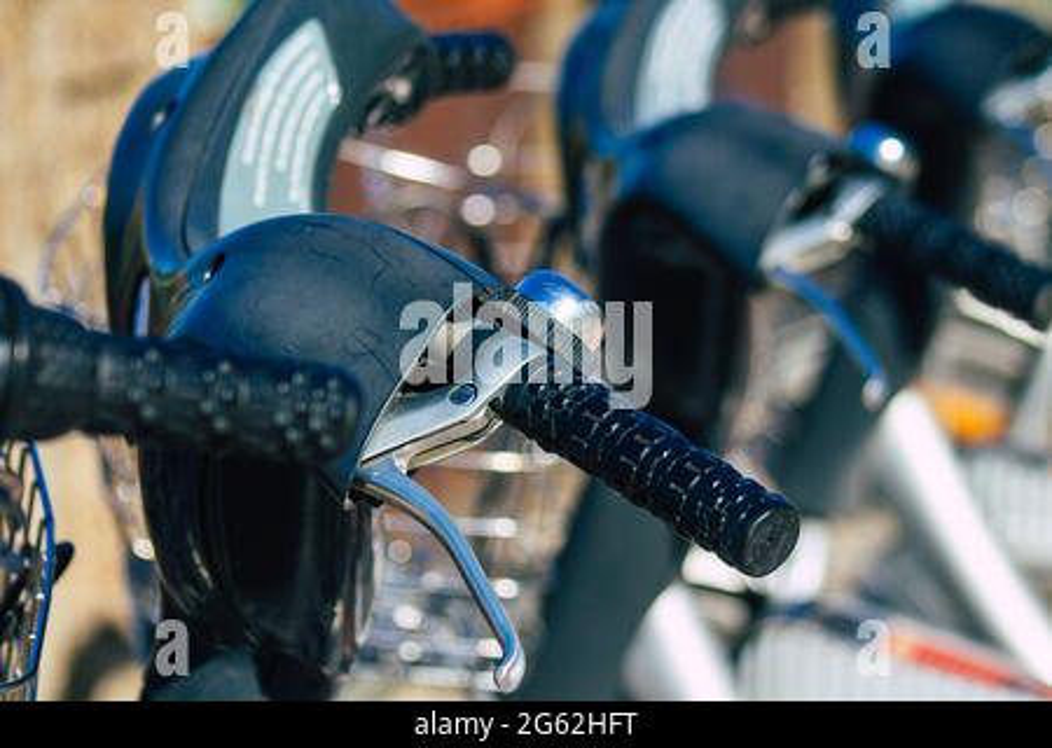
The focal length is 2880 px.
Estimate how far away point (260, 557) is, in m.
1.00
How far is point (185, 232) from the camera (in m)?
1.06
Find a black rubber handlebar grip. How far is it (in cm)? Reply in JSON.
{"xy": [658, 471], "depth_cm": 93.1}
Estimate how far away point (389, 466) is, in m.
0.95
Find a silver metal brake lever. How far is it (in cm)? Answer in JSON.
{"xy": [461, 555], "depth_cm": 95.1}
